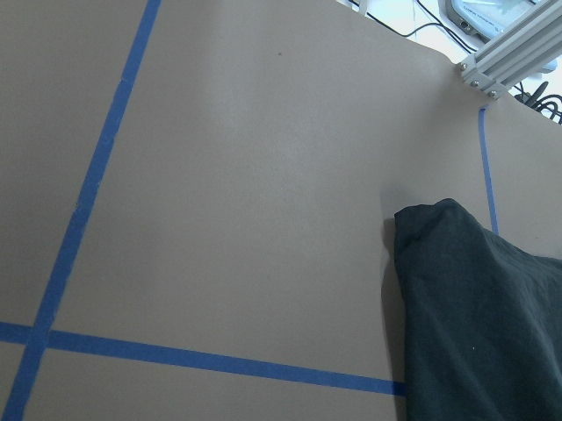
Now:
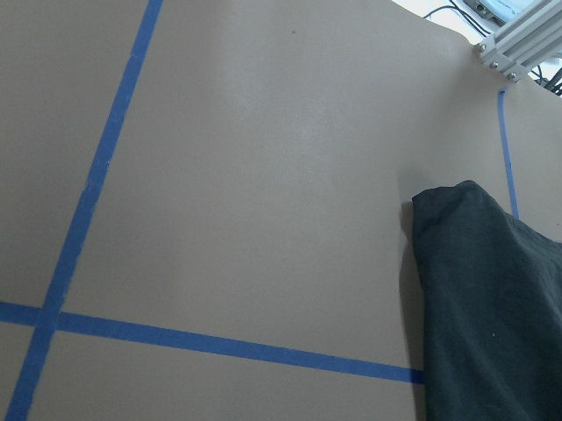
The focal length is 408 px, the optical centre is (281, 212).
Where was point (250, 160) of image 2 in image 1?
[237, 179]
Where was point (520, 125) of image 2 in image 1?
[500, 142]
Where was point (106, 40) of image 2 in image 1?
[97, 65]
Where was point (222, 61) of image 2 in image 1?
[210, 84]
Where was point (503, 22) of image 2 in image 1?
[487, 39]
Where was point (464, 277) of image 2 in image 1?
[443, 291]
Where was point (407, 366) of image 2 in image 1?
[389, 378]
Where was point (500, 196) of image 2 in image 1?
[479, 211]
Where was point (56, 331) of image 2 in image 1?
[46, 349]
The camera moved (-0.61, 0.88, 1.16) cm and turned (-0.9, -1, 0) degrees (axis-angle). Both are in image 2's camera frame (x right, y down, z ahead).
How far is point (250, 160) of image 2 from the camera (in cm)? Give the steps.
In image 1: (237, 179)
Lens distortion: small
Without the rotation = (237, 179) rotated by (0.9, 1, 0) degrees = (244, 173)
Parallax in y = 173 - 160 = 13 px
Pixels from centre = 173 - 212 = -39 px
Depth = (focal length * move down - pixels from centre * move ahead) / parallax = (408 * 0.88 - (-39) * 1.16) / 13 = (359.04 - (-45.24)) / 13 = 404.28 / 13 = 31.1 cm
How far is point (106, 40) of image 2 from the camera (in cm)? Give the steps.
In image 1: (97, 65)
Lens distortion: small
Without the rotation = (97, 65) rotated by (0.9, 1, 0) degrees = (104, 59)
Parallax in y = 59 - 40 = 19 px
Pixels from centre = 59 - 212 = -153 px
Depth = (focal length * move down - pixels from centre * move ahead) / parallax = (408 * 0.88 - (-153) * 1.16) / 19 = (359.04 - (-177.48)) / 19 = 536.52 / 19 = 28.2 cm
